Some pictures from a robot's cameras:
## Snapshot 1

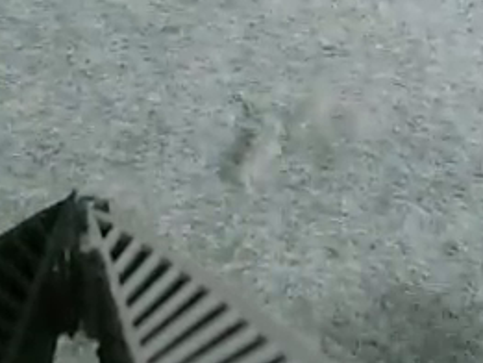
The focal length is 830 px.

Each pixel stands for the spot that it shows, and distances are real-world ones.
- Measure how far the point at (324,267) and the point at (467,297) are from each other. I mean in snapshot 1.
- 44 millimeters
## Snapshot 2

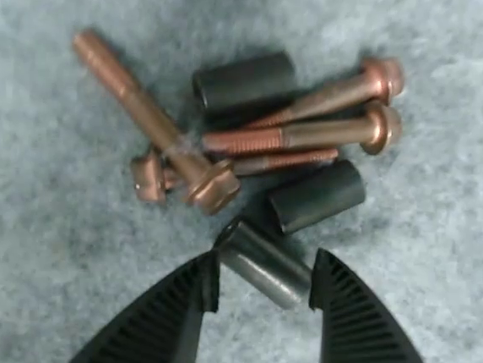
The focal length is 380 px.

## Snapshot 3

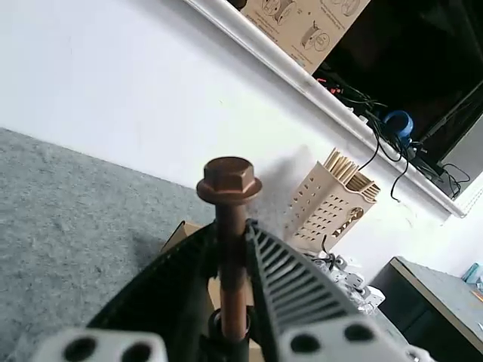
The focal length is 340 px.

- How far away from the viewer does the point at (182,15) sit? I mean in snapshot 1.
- 342 millimeters
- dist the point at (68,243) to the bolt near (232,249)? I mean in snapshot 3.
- 244 millimeters
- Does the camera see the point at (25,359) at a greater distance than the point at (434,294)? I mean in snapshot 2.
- no
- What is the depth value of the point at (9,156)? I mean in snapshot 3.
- 348 millimeters
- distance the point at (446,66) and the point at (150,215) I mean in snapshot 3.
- 852 millimeters
